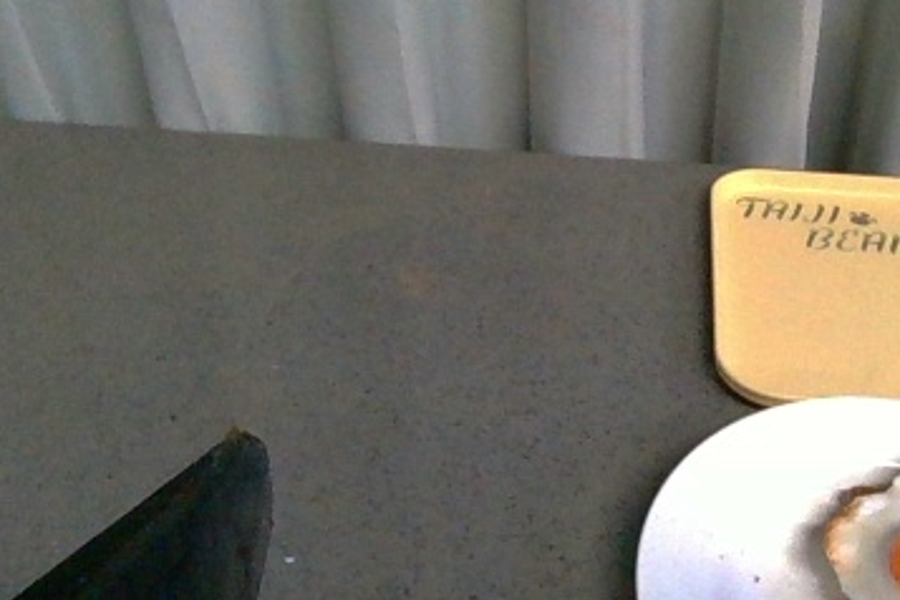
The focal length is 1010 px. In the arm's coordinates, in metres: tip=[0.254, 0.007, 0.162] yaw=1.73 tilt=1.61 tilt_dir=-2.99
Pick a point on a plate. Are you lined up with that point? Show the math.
Plate: at (742, 586)
Going straight down, the gripper lands: below the picture
Gap right in the picture ~ 0.063 m
Gap up in the picture ~ 0.198 m
Picture right, in the arm's axes = (cos(yaw), sin(yaw)) = (cos(1.73), sin(1.73)) = (-0.159, 0.987)
Picture up, in the arm's axes = (-sin(yaw), cos(yaw)) = (-0.987, -0.159)
Move = gap right * picture right + gap up * picture up = 0.063 * (-0.159, 0.987) + 0.198 * (-0.987, -0.159) = (-0.205, 0.031) m
New position = tip + move = (0.254, 0.007) + (-0.205, 0.031) = (0.049, 0.038) m
Distance to move = sqrt((-0.205)**2 + 0.031**2) = 0.207 m
Lined up (within 0.02 m)? 0.207 >= 0.02, so no
